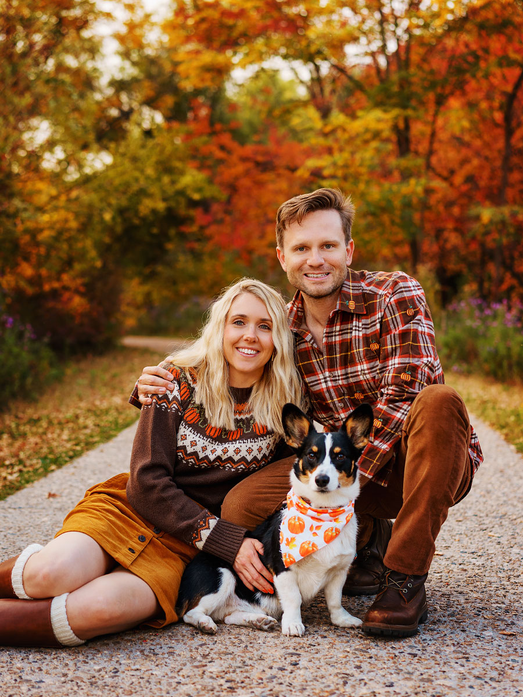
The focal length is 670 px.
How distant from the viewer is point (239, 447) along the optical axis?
10.5 ft

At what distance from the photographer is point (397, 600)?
2766 millimetres

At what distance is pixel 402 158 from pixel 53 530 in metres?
10.2

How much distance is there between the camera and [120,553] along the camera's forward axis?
2.84 m

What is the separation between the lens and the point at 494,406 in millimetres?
8039

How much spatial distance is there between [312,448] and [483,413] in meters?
5.71

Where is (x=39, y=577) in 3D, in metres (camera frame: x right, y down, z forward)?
(-0.87, 0.90, 2.62)

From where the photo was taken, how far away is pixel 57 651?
2639mm

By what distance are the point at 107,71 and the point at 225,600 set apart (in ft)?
66.1

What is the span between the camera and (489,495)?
522 cm

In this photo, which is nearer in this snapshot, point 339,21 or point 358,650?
point 358,650

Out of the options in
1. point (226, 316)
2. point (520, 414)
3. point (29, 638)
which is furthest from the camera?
point (520, 414)

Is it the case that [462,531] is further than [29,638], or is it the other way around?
[462,531]

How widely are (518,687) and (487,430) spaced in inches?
207

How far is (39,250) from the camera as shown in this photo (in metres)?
11.4

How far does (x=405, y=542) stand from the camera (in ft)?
9.04

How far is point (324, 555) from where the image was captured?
2.78 metres

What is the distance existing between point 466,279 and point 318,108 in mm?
5610

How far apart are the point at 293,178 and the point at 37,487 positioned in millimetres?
10397

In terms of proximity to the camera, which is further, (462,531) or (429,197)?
(429,197)

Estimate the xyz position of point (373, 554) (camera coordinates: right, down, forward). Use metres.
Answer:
(0.59, 1.09, 3.53)

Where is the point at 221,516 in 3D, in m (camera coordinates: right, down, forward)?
(-0.19, 0.79, 3.15)

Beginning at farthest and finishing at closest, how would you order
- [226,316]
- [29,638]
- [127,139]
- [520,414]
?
[127,139], [520,414], [226,316], [29,638]
